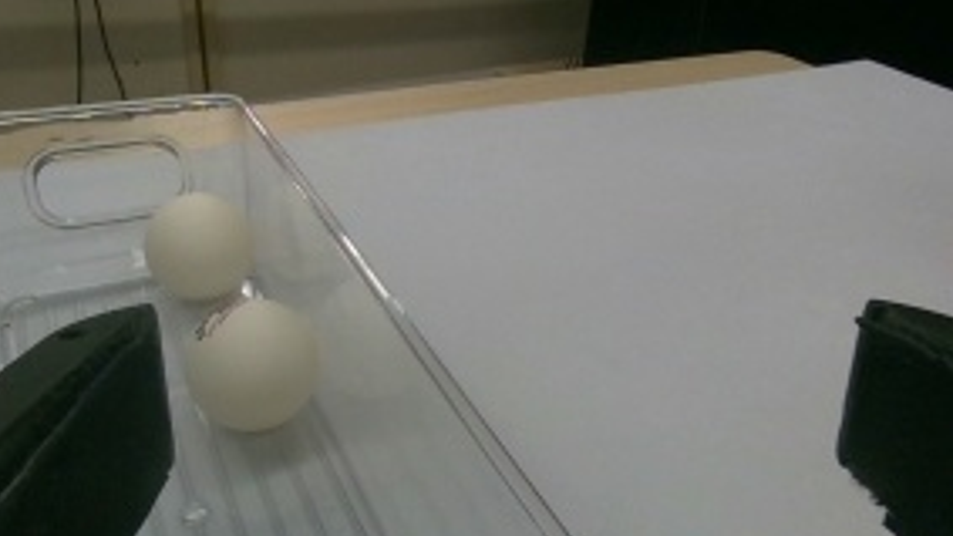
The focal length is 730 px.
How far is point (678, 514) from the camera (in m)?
0.219
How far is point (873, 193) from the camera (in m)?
0.417
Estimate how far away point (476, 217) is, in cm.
35.9
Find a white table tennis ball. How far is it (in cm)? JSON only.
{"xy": [196, 237], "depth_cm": 26.8}
